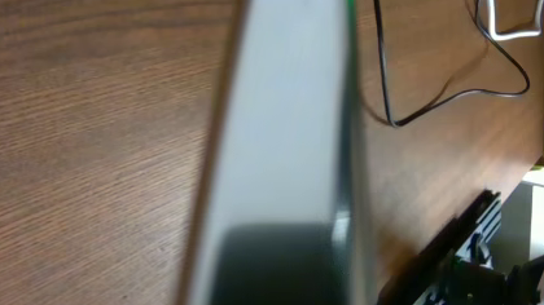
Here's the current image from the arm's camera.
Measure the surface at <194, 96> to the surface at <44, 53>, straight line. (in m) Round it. 0.08 metres.
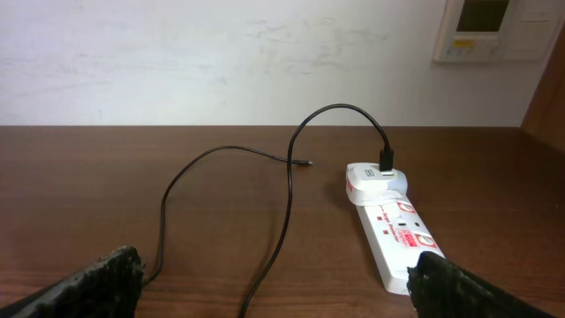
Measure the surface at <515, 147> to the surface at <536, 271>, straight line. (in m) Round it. 0.34 metres.
